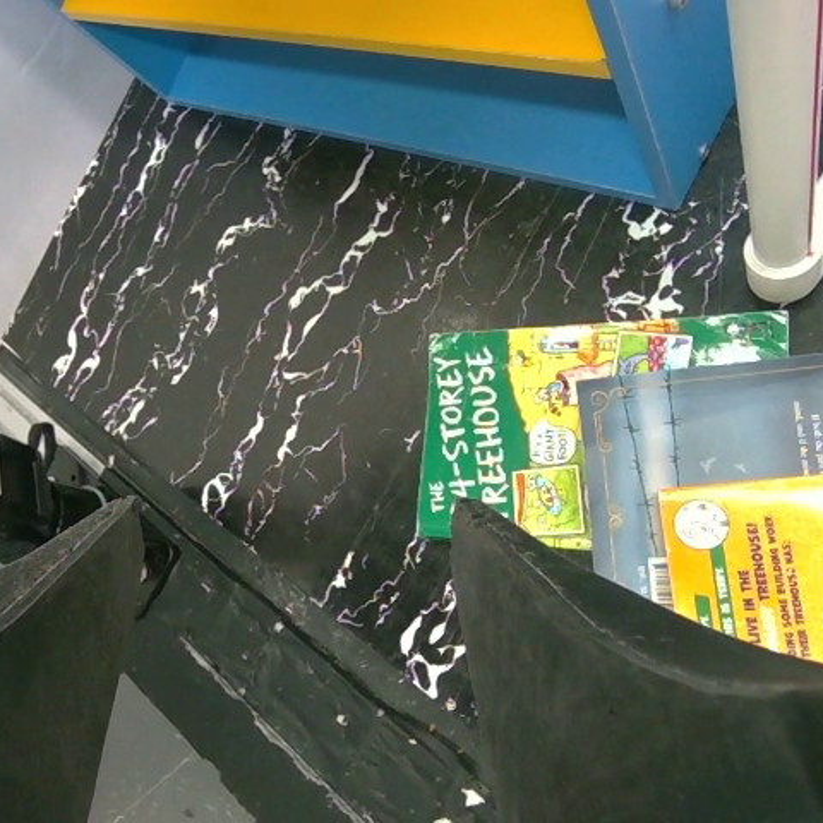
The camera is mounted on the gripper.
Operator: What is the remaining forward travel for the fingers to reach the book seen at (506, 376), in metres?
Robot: approx. 0.227 metres
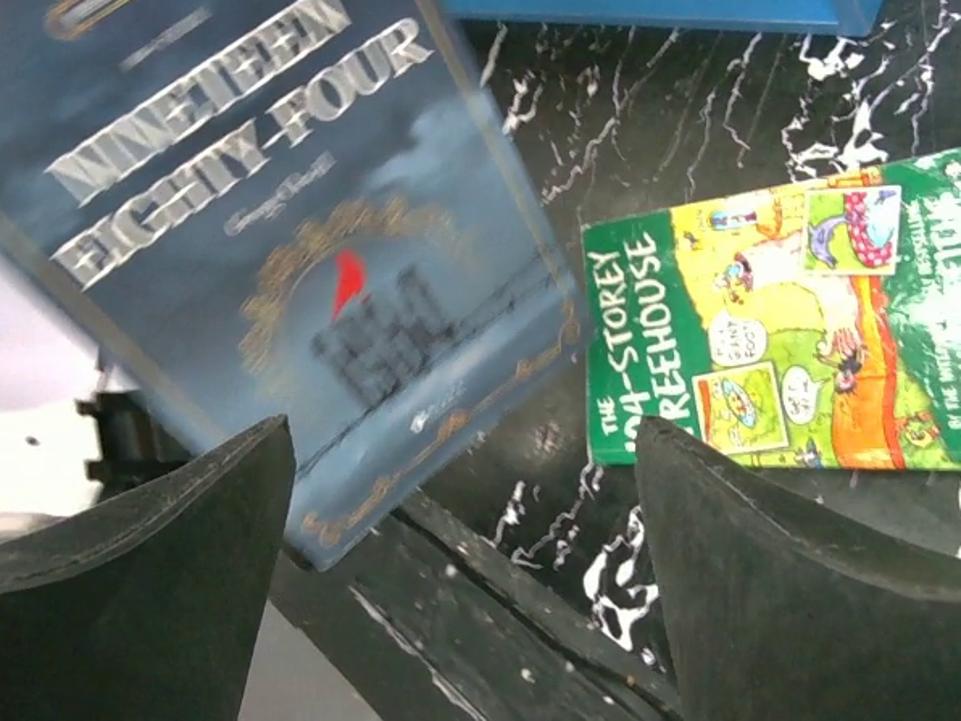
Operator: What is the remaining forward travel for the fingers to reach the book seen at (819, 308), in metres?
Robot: approx. 0.126 metres
